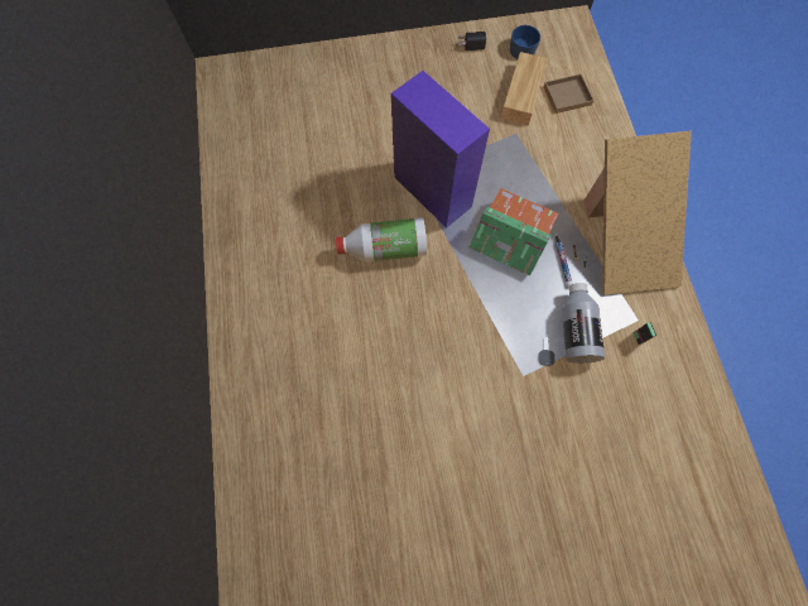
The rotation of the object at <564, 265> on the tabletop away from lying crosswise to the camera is 81 deg.
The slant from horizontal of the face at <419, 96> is 0 deg.
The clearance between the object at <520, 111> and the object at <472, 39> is 2.9 inches.
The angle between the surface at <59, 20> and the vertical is 0 deg.
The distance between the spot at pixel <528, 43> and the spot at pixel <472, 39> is 4.7 inches.
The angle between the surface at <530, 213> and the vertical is 90 deg.
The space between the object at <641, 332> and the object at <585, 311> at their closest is 2.5 inches.
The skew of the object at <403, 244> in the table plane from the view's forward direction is 85 deg.
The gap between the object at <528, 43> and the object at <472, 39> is 1.9 inches.
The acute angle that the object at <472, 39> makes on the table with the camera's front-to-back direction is 88 deg.
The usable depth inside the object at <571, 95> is 0.5 inches.
